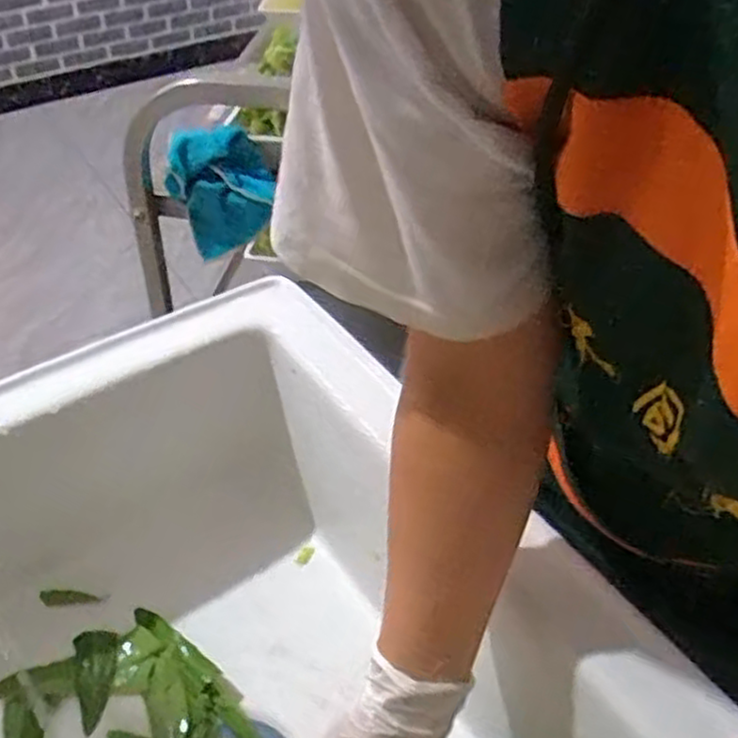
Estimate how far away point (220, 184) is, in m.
0.857
